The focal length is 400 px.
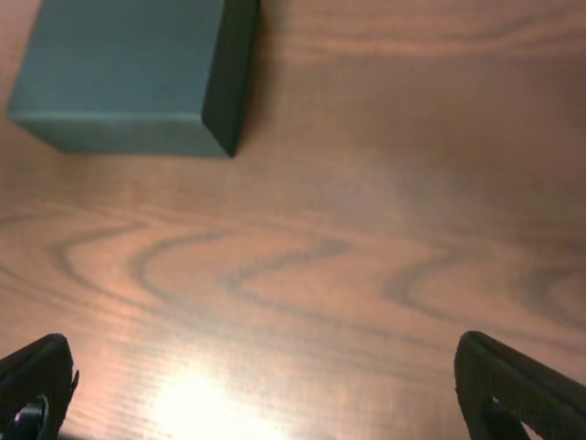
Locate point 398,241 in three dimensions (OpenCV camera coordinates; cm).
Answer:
(8.4, 1.7, 32.9)

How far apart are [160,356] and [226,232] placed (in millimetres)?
123

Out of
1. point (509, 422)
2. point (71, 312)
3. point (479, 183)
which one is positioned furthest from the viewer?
point (71, 312)

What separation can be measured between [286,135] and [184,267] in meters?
0.154

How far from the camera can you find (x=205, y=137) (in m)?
0.330

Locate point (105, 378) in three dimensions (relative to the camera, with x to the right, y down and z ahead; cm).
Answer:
(-17.0, 14.4, 34.5)

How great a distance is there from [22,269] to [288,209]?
28.7 centimetres

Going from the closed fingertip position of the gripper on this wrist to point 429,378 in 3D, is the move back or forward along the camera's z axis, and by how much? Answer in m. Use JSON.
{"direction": "forward", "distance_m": 0.206}

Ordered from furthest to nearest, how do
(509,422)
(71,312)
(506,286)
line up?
1. (71,312)
2. (506,286)
3. (509,422)

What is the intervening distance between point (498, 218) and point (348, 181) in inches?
4.68

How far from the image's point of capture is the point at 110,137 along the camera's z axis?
0.357 metres

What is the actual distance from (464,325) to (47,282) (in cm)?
38.4

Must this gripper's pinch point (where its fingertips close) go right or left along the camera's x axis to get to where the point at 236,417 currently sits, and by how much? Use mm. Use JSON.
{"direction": "left", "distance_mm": 38}

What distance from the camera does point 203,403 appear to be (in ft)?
1.064

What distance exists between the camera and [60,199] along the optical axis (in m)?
0.401

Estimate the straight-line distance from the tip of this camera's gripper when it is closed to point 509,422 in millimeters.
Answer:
52

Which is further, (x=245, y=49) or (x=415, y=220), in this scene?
(x=245, y=49)

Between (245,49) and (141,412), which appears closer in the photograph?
(141,412)

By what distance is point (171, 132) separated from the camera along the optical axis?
328 mm

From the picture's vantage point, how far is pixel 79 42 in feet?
1.114

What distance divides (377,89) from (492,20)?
115 mm

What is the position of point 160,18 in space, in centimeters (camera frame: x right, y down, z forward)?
(-11.3, -17.2, 32.7)

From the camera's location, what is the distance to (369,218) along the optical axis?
0.338 m

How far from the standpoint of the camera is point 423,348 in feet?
1.006

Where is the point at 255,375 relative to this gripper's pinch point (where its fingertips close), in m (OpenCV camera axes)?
(-0.022, 0.093, 0.228)

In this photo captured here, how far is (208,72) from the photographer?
0.306 metres
